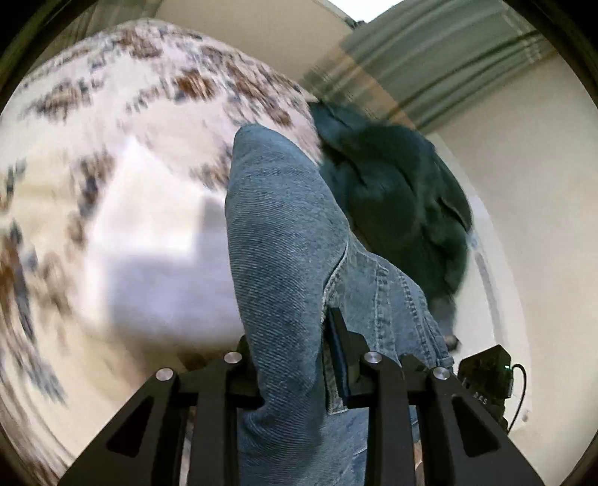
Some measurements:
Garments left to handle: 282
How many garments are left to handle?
There are 282 garments left to handle.
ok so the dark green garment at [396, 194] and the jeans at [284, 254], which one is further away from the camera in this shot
The dark green garment.
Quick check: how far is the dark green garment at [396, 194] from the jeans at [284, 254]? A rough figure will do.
557 millimeters.
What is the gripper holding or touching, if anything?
A blue denim garment
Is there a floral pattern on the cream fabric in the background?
Yes, the cream fabric has a floral pattern.
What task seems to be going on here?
Clothes seem to be getting picked up and handled, perhaps for sorting or folding.
